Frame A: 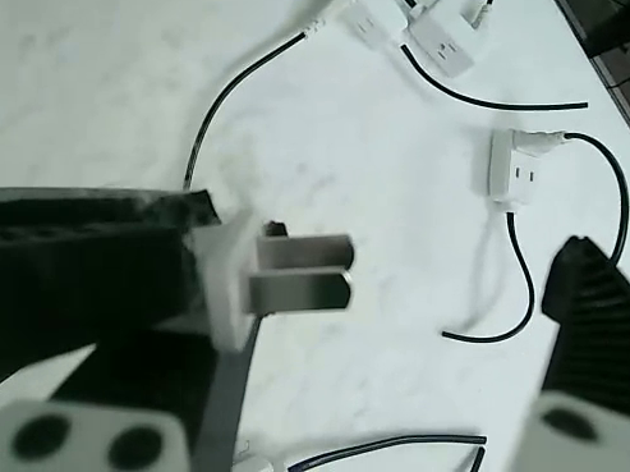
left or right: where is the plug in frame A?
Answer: right
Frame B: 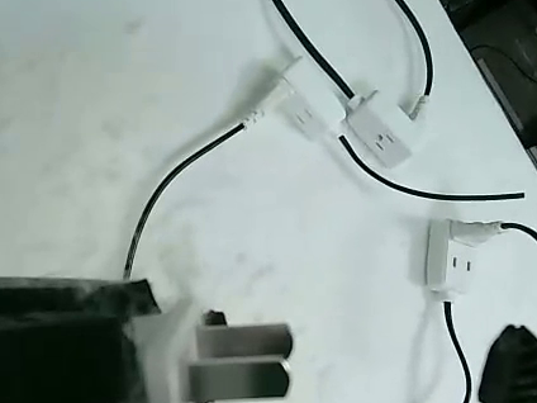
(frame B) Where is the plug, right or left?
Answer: right
